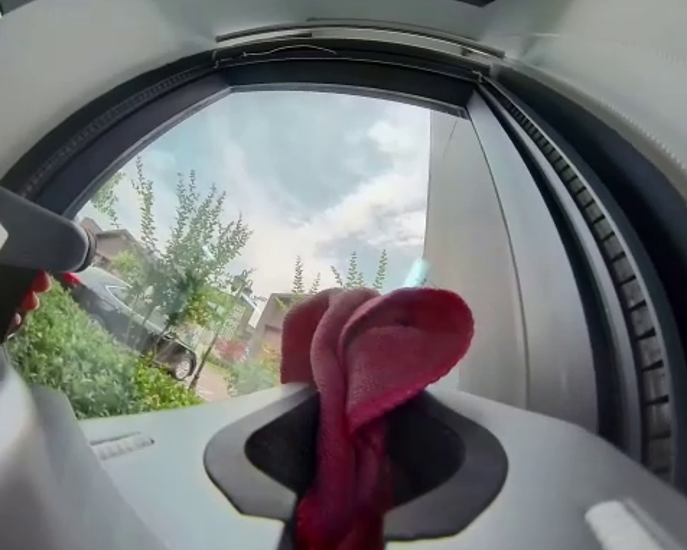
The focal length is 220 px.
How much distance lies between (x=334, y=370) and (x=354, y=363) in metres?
0.012

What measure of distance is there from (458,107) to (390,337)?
572mm

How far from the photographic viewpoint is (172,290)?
8.821 ft

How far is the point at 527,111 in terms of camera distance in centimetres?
16.8

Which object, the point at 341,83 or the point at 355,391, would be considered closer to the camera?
the point at 355,391

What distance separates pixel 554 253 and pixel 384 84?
20.32 inches

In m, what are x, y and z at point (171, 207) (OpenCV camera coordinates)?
(-2.242, -0.862, 2.399)

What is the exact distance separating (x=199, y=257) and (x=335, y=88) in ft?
9.788

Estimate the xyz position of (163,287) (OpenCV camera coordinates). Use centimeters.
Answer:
(-251.3, 18.1, 262.5)

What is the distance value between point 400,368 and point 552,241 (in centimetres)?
14.5

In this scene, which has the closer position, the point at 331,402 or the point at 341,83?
the point at 331,402

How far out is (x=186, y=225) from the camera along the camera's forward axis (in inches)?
100.73

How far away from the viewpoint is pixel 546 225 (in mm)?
122

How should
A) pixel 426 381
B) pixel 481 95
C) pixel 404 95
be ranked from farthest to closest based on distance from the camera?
pixel 404 95, pixel 481 95, pixel 426 381

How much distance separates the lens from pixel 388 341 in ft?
0.271

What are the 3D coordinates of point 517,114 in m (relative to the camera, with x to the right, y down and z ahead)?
(0.206, -0.197, 0.180)

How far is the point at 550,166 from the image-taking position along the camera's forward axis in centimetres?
12.5

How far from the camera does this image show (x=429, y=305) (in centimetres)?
8.3

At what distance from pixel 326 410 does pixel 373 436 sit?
0.022 m

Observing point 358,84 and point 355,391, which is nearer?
point 355,391

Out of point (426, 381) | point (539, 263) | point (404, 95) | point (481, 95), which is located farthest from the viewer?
point (404, 95)

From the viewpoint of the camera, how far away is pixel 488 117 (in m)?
0.255

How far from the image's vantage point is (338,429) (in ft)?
0.246
